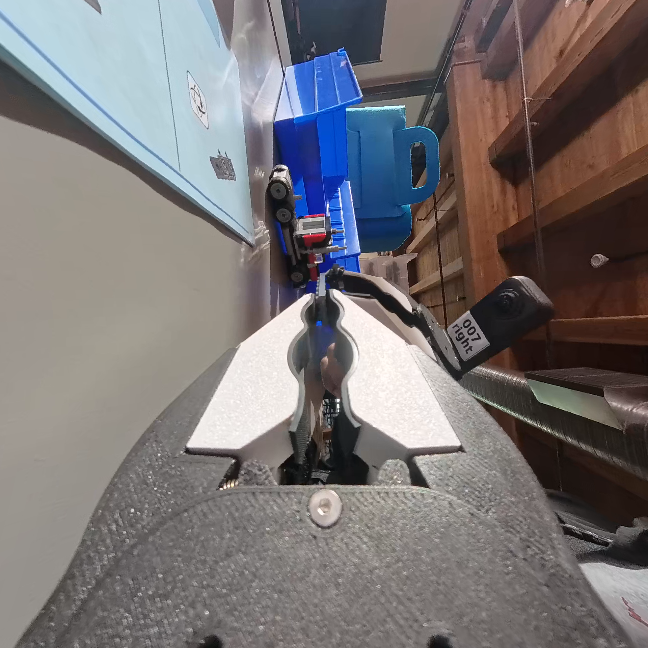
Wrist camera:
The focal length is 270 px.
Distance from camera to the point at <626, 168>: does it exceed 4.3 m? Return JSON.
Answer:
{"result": false}
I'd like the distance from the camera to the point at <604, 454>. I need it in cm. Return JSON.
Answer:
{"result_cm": 175.5}
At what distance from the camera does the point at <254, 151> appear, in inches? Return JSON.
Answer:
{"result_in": 8.7}
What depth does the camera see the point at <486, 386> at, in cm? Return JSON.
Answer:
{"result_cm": 313.2}
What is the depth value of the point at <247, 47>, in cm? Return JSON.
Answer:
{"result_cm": 22.6}
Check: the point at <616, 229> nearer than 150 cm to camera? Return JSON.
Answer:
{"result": false}
